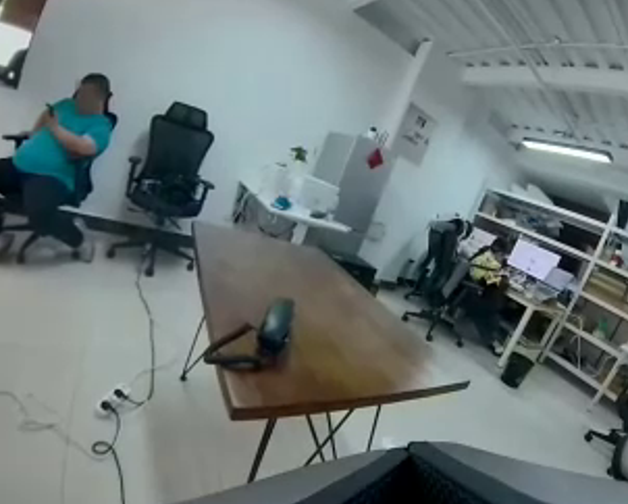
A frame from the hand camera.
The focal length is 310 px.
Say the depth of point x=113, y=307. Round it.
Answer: 6 ft
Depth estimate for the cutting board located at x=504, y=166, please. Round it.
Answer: not found
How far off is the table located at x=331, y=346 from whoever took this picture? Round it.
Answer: 2 ft
